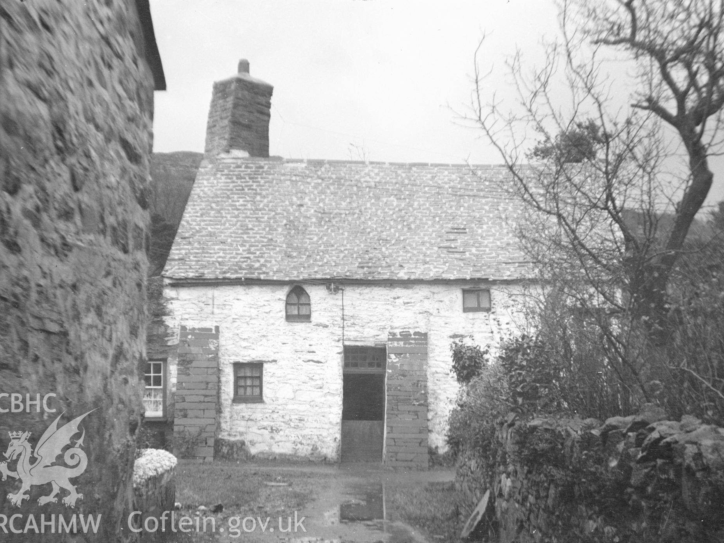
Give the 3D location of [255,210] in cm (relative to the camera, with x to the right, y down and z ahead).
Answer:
(-287, -164, 1712)

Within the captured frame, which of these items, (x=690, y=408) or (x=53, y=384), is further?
(x=690, y=408)

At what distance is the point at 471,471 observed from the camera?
8.74 metres

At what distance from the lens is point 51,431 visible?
3042mm

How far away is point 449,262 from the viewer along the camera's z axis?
15820 millimetres

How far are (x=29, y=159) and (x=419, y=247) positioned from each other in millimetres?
13700

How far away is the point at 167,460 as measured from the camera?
6240 millimetres

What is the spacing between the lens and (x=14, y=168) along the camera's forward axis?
8.94 ft

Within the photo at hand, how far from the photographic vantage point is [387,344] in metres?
15.5

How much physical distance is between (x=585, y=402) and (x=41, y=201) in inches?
184

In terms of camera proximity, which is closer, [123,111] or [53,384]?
[53,384]

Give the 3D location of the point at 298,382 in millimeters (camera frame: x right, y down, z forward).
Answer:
(-1537, 2693, 15464)

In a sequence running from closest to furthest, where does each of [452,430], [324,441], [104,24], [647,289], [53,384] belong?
[53,384] < [104,24] < [647,289] < [452,430] < [324,441]

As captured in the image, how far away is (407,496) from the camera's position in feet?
33.2

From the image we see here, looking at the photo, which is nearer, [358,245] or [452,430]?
[452,430]

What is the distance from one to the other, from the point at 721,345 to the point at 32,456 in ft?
12.8

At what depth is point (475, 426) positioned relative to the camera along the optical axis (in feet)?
27.7

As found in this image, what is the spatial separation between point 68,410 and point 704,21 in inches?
225

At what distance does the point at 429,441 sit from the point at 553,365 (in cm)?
940

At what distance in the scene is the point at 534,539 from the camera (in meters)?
5.49

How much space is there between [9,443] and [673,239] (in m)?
5.32

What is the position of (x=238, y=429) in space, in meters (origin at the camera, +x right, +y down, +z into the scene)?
(-2.98, 3.82, 15.35)

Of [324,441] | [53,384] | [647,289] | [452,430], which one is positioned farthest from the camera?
[324,441]
